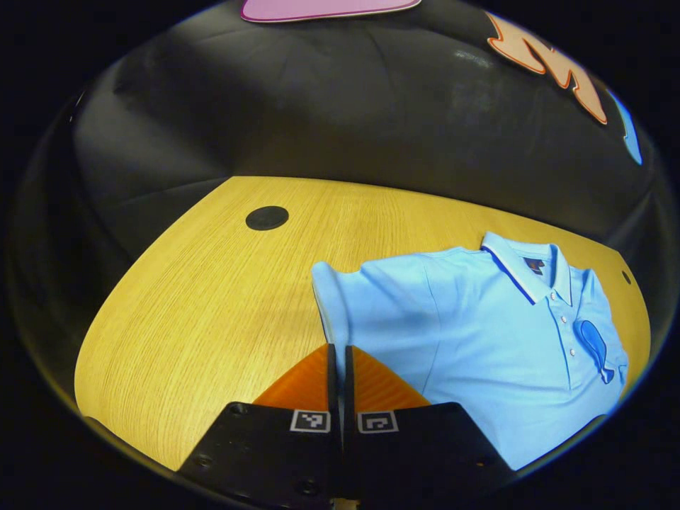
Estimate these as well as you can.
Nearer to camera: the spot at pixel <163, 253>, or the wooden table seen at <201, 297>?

The wooden table seen at <201, 297>

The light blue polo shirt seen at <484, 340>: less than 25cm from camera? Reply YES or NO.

YES

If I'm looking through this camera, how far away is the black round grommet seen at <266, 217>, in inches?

9.4in

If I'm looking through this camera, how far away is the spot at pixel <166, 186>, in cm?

32.9cm

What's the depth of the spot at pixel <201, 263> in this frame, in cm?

18.2cm

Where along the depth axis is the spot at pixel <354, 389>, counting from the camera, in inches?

3.4in

